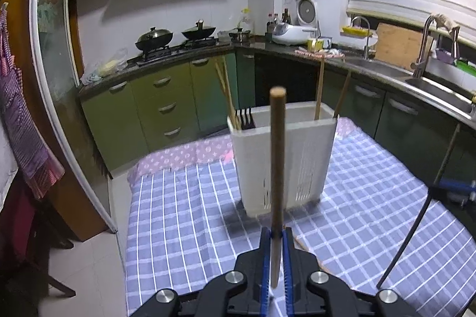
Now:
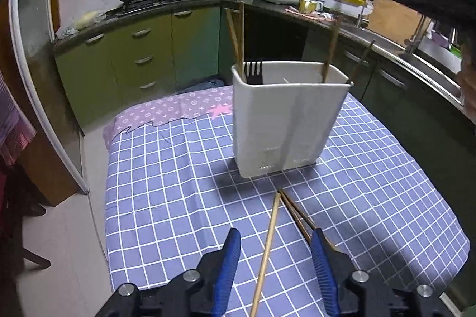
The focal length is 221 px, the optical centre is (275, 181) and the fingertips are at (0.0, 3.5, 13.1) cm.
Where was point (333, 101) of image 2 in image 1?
[324, 140]
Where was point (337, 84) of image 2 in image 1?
[322, 124]
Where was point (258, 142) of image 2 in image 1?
[258, 183]
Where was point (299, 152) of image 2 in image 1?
[300, 190]
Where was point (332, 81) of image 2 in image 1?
[323, 120]
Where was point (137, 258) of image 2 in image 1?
[151, 286]
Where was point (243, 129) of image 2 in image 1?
[243, 172]
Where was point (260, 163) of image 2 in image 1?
[263, 202]
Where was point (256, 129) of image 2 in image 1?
[254, 171]
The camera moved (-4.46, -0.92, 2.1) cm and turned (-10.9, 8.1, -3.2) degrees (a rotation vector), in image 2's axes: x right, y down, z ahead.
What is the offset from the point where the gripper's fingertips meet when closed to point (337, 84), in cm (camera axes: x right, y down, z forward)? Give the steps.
Match in image 1: (322, 124)
Lens distortion: too large to triangulate
Estimated depth ≈ 23.6 cm
Right of the camera ≈ 7.3 cm
Down from the camera ≈ -11.4 cm
Offset = (right, down, depth) − fingertips = (7.3, -11.4, 23.6) − (0.0, 3.5, 13.1) = (7.3, -14.9, 10.5) cm
If I closed now, would that point be between the fingertips? no
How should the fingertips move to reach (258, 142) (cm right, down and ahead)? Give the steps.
Match in image 1: (258, 183)
Lens distortion: small
Corrected for the turn = (258, 183) rotated by (10.9, -8.1, 3.2) degrees = (226, 138)
Disparity in x = 226 − 258 = -32 px
Pixels from centre = 226 − 275 = -49 px
Depth = (focal length × move right − pixels from centre × move ahead) / disparity = (221 × (-4.46) − (-49) × 2.1) / (-32) = (-985.66 − (-102.9)) / (-32) = -882.76 / (-32) = 27.6 cm
Right of the camera = (x − centre x) × depth / focal length = (258 − 275) × 27.6 / 221 = -2.1 cm
Down from the camera = (y − centre y) × depth / focal length = (142 − 181) × 27.6 / 221 = -4.9 cm
Offset = (right, down, depth) − fingertips = (-2.1, -4.9, 27.6) − (0.0, 3.5, 13.1) = (-2.1, -8.4, 14.5) cm
If I closed now, would that point be between the fingertips? no
